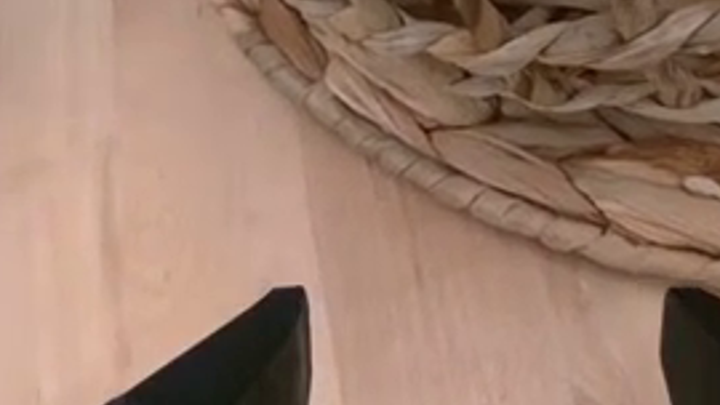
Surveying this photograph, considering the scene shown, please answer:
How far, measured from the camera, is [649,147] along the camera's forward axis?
174 mm

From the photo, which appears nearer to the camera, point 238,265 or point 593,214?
point 593,214

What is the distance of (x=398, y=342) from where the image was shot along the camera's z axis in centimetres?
18.1

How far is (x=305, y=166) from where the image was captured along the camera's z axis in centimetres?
20.4

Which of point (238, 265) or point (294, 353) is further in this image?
point (238, 265)

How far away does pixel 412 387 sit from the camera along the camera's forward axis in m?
0.177

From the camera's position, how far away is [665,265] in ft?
0.557

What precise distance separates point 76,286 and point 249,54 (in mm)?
68

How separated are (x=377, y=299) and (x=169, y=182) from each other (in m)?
0.061

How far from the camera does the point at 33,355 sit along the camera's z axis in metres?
0.202

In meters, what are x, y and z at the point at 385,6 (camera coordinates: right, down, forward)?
(0.005, -0.034, 0.147)

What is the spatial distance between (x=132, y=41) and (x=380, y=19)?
0.352 feet

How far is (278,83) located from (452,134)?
47 millimetres

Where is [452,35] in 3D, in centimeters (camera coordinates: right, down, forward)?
(1.6, -2.8, 14.4)

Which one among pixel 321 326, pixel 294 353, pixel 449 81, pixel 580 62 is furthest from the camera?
pixel 321 326

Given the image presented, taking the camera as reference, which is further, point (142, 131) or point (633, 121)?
point (142, 131)

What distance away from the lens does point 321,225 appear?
19.7cm

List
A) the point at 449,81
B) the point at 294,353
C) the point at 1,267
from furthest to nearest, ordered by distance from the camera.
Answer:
1. the point at 1,267
2. the point at 449,81
3. the point at 294,353

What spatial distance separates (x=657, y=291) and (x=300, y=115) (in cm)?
9.2

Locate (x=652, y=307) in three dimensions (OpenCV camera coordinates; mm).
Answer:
(59, 21, 172)

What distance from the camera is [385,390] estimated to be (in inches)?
7.01

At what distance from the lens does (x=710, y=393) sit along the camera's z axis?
0.092 meters

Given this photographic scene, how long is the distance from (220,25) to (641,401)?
5.49 inches
